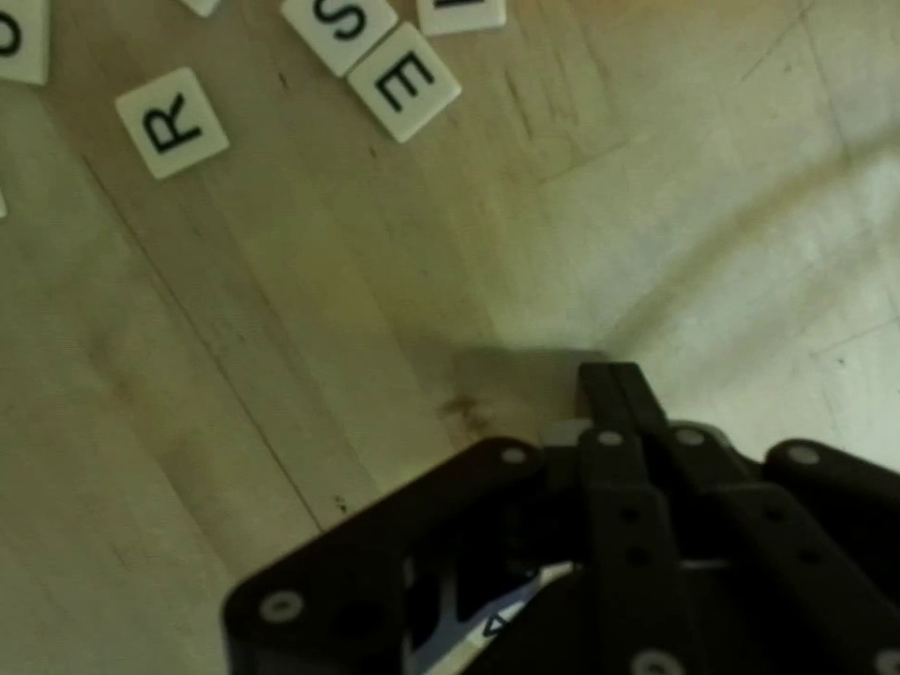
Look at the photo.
[request] Distance of the tile at (165, 111) from the lens? Report lengths in inches. Just the number.
[reply] 5.9
[request] Would you mind estimating how wide the tile at (165, 111) is? Report lengths in inches. Just the number.
[reply] 0.7
